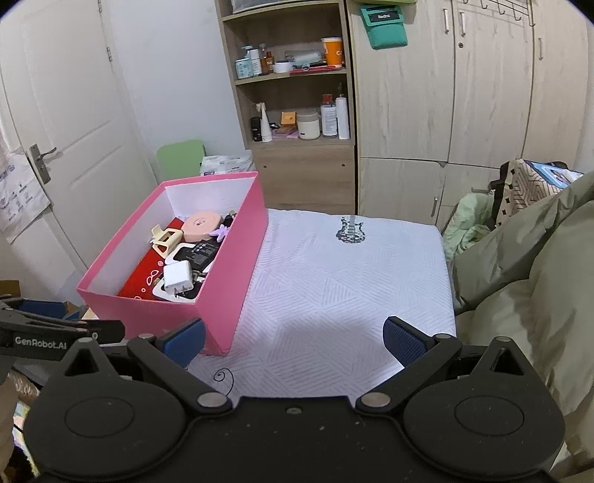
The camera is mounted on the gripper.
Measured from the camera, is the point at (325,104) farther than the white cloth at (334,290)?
yes
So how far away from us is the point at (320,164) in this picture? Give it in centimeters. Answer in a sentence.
In this image, the depth of the point at (320,164) is roughly 115.2 cm.
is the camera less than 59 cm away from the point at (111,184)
no
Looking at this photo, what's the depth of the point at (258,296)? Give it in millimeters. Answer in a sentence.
From the viewpoint of this photo, the point at (258,296) is 399 mm away.
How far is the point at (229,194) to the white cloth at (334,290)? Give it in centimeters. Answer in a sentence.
The segment joining the point at (229,194) and the white cloth at (334,290) has a length of 26.2 cm.
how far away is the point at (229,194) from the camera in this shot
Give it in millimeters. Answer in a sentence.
Seen from the camera, the point at (229,194) lies at a depth of 495 mm.
